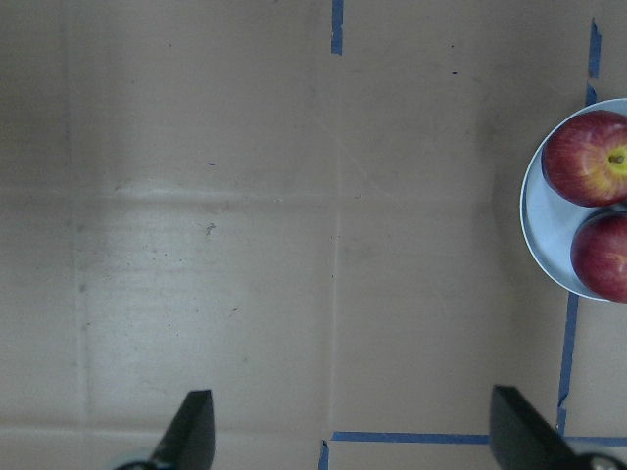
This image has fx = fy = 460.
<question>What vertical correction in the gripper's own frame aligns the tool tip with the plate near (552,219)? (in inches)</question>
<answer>up: 1.8 in</answer>
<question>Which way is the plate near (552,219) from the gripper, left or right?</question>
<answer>right</answer>
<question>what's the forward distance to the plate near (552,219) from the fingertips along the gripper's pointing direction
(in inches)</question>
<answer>10.6 in</answer>
